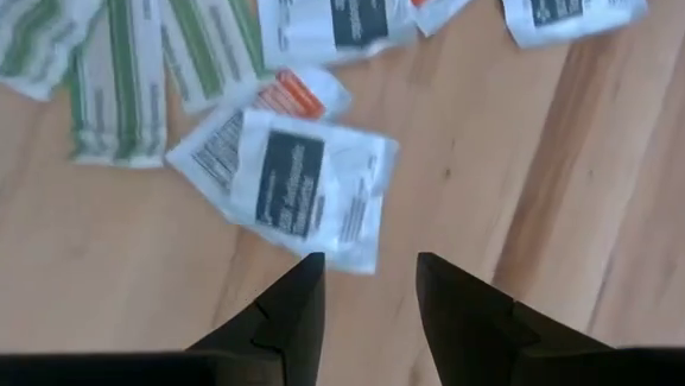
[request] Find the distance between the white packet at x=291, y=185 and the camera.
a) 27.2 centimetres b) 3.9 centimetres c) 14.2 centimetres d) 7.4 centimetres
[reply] c
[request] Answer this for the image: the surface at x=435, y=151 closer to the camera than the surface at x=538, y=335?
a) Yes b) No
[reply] b
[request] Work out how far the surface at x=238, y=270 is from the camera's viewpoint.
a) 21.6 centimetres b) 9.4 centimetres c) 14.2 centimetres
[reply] c
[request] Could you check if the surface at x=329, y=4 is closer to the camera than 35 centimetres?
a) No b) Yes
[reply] b
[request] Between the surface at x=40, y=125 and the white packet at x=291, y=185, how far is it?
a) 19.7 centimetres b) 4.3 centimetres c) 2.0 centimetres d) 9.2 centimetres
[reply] d
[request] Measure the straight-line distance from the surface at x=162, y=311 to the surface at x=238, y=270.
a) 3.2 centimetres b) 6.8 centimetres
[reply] a
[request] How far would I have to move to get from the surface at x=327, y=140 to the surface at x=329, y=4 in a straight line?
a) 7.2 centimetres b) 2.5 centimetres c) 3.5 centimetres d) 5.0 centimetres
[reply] d
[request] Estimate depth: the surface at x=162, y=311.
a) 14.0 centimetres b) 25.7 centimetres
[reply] a
